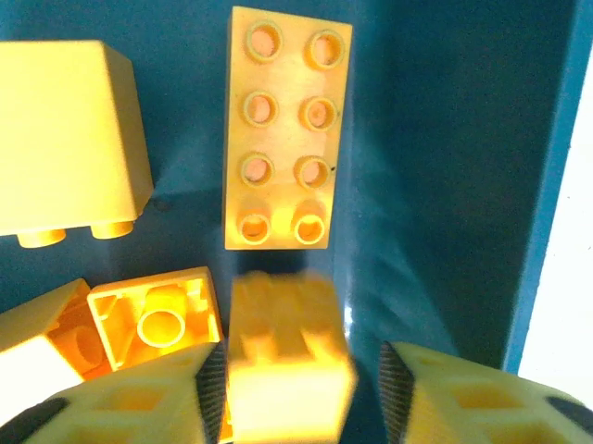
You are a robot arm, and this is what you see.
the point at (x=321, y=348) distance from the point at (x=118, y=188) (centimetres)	6
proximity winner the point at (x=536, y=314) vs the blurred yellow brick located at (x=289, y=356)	blurred yellow brick located at (x=289, y=356)
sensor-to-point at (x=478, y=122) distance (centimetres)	9
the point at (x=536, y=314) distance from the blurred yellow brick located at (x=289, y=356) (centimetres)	15
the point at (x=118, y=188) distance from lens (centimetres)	8
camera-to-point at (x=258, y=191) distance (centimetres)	10
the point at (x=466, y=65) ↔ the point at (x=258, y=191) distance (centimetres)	6
